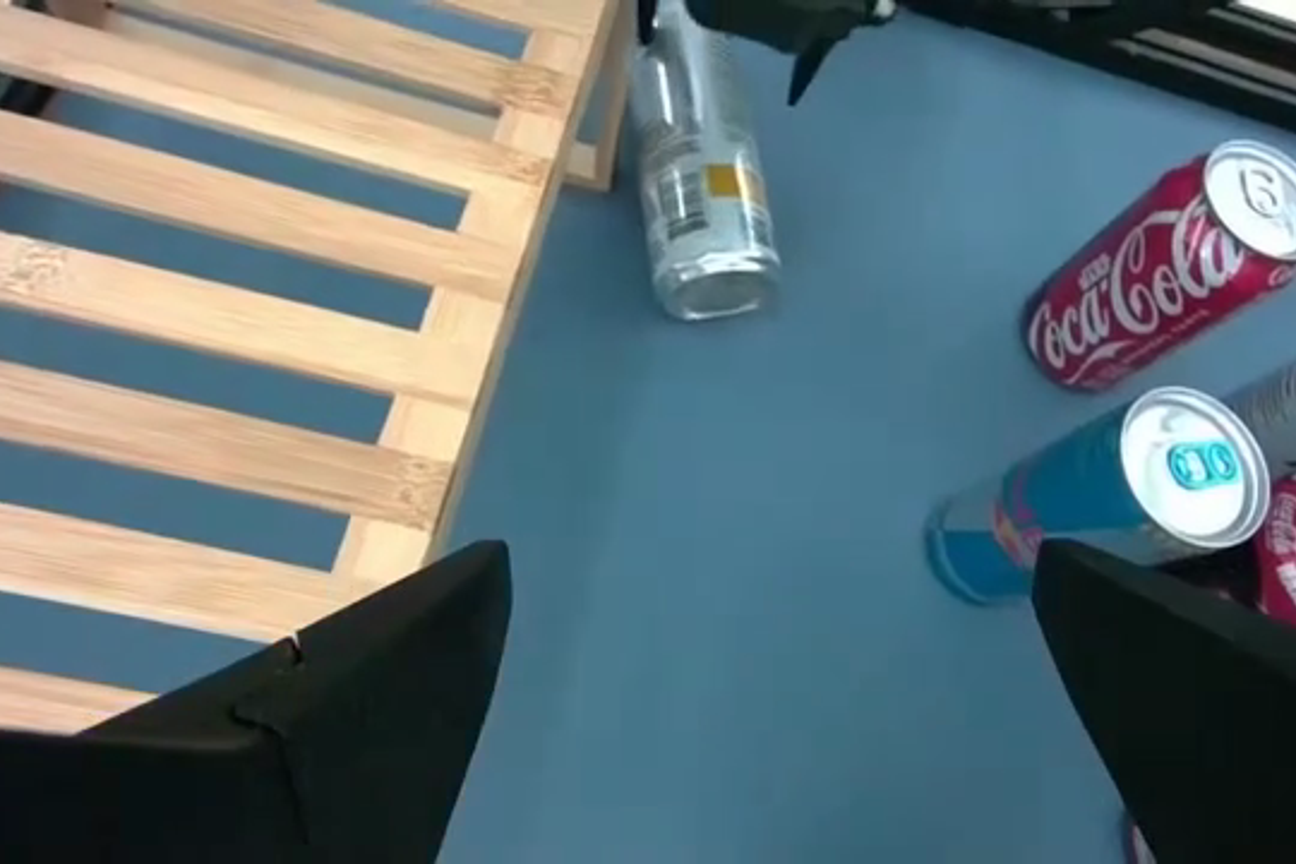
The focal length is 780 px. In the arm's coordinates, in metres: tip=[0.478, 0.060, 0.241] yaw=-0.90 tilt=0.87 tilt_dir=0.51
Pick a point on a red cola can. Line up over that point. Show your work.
Red cola can: at (1165, 265)
Spot straight below the gripper: (621, 759)
Gap right in the image ≈ 0.197 m
Gap up in the image ≈ 0.174 m
Image right, in the arm's axes = (cos(yaw), sin(yaw)) = (cos(-0.90), sin(-0.90)) = (0.622, -0.783)
Image up, in the arm's axes = (-sin(yaw), cos(yaw)) = (0.783, 0.622)
Move = gap right × image right + gap up × image up = 0.197 × (0.622, -0.783) + 0.174 × (0.783, 0.622) = (0.259, -0.046) m
Target = tip + move = (0.478, 0.060) + (0.259, -0.046) = (0.737, 0.014) m
Length of the move = √(0.259² + (-0.046)²) = 0.263 m
Already lined up (within 0.02 m)? 0.263 ≥ 0.02, so no
